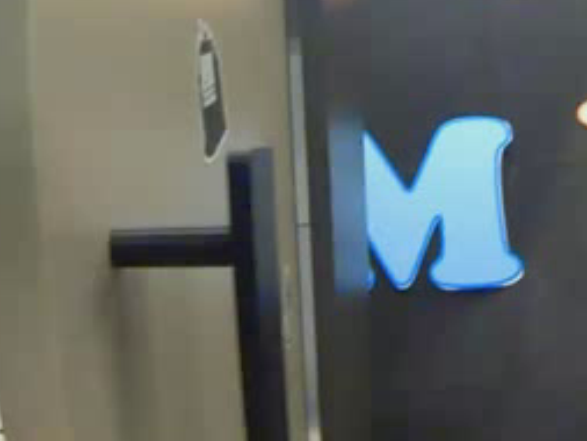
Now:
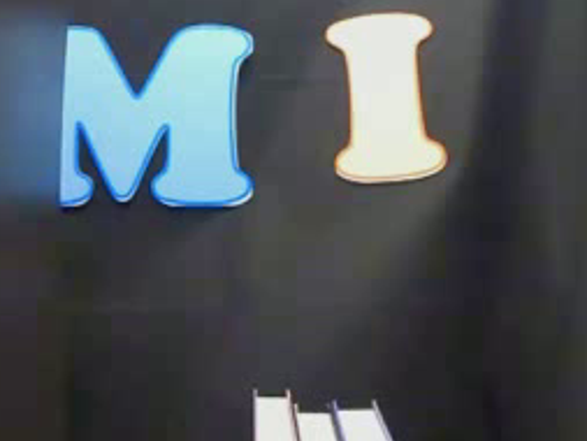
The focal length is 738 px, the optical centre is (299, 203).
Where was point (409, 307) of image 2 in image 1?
out of view
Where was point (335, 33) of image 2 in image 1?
[586, 113]
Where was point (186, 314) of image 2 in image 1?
[472, 390]
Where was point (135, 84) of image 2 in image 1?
[407, 179]
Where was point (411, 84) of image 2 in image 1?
out of view
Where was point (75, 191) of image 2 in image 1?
[364, 283]
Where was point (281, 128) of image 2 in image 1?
[545, 209]
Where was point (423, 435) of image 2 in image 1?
out of view
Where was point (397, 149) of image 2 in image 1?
out of view
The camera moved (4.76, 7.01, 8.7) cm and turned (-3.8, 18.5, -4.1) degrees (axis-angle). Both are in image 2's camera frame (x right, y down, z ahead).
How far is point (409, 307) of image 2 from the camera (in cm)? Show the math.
In image 1: out of view, so can't triangulate
Depth: about 99.4 cm
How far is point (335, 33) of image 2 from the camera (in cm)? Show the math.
In image 1: (586, 113)
Lens distortion: too large to triangulate
Depth: about 105.9 cm
